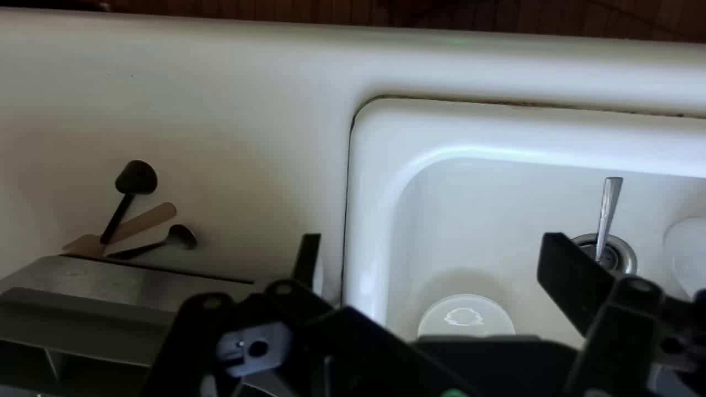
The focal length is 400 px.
Q1. Which object lies further away from the lens, the spot at pixel (154, 74) or the spot at pixel (87, 328)?
A1. The spot at pixel (154, 74)

Q2. Does the camera see the spot at pixel (32, 50) from a shorter distance than the spot at pixel (470, 261)? Return a boolean.
A2. True

Q3. Does the camera see the spot at pixel (511, 170) from a shorter distance than the spot at pixel (355, 194)? Return a boolean.
A3. False

